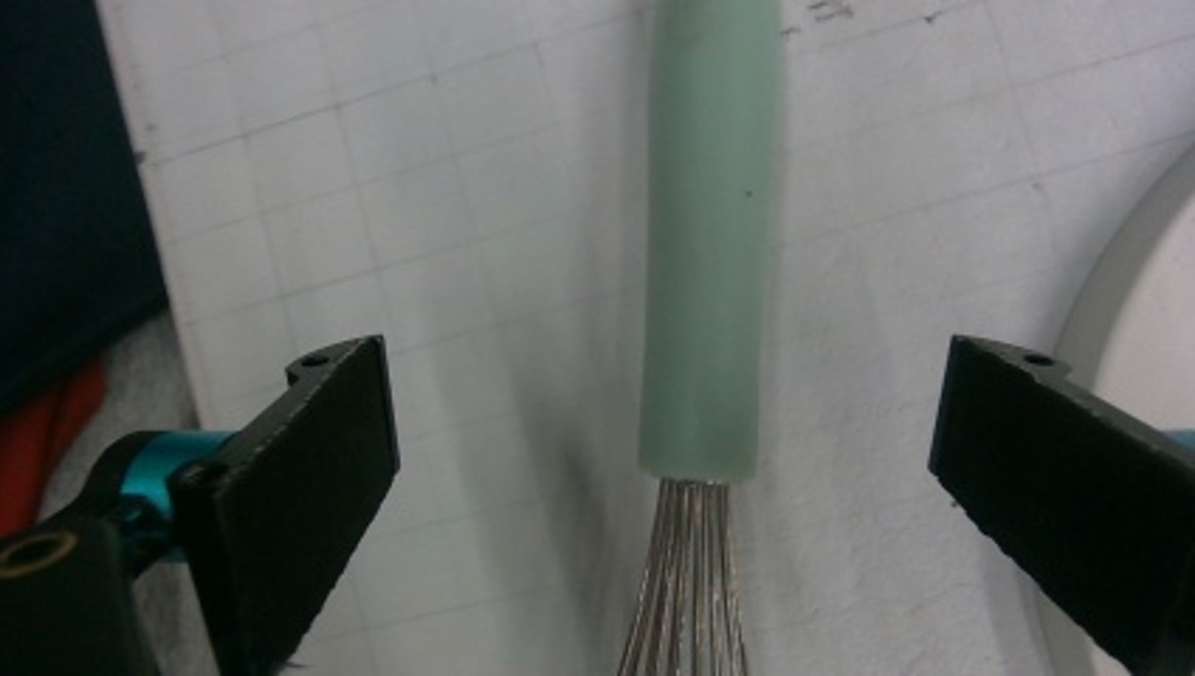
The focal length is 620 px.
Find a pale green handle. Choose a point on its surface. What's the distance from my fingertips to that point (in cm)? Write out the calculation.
Where the fingertips would meet: pixel (645, 373), depth ~ 11.2 cm
Pale green handle: pixel (714, 49), depth ~ 11.0 cm
Forward = object depth - fingertip depth = 11.0 - 11.2 = -0.2 cm
Right of the fingertips ~ 1.2 cm
Down from the fingertips ~ -5.9 cm
Distance = sqrt(forward**2 + right**2 + down**2) = sqrt((-0.2)**2 + 1.2**2 + (-5.9)**2) = 6.0 cm
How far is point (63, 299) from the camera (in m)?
0.216
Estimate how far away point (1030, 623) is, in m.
0.125
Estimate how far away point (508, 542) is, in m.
0.135
